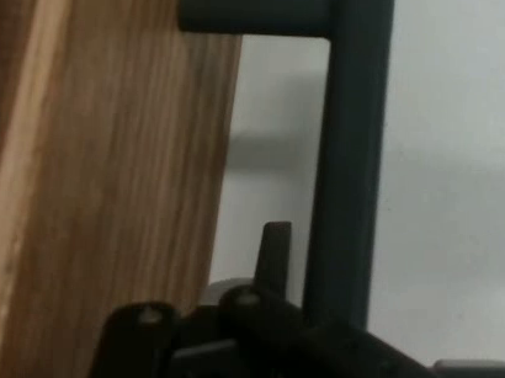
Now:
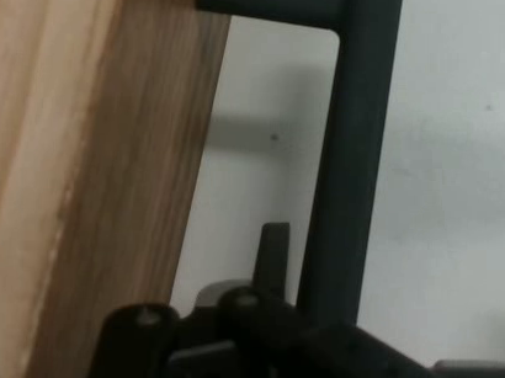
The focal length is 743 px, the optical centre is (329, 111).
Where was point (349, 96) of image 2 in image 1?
moved
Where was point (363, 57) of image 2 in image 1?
moved
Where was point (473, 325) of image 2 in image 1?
out of view
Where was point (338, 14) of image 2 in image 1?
moved
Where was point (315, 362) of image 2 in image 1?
on the gripper
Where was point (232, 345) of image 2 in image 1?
on the gripper
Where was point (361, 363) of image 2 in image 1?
on the gripper
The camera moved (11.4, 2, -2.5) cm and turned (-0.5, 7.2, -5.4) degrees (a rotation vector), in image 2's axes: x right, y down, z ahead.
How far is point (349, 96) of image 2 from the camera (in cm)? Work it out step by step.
In image 1: it moved, so can't triangulate
Depth ~ 17.5 cm
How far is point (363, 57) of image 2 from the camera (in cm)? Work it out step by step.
In image 1: it moved, so can't triangulate
Depth ~ 17.7 cm
